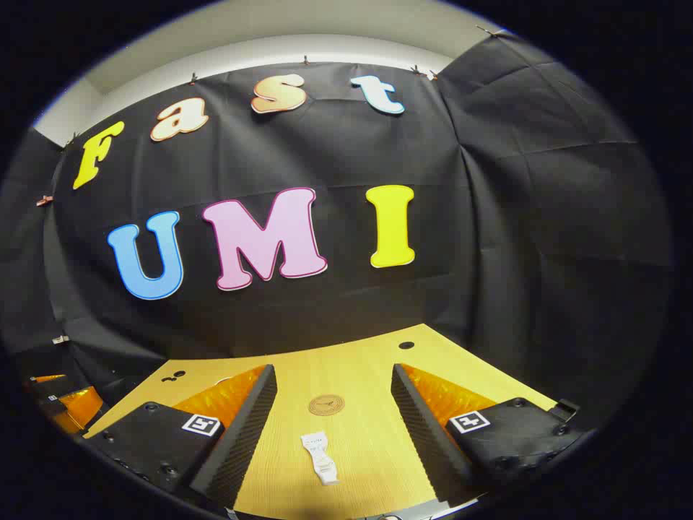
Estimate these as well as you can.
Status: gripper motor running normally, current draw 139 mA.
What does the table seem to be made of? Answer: Light-coloured wood
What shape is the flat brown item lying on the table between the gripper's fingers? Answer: It is round.
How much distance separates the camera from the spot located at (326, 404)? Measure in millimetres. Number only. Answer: 449
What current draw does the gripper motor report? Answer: The gripper motor reports a current draw of 139 mA.
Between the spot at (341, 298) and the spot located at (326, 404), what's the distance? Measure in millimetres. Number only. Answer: 402
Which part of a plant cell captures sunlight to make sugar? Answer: The chloroplast
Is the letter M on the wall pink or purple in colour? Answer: Yes, the M is a pinkish purple.
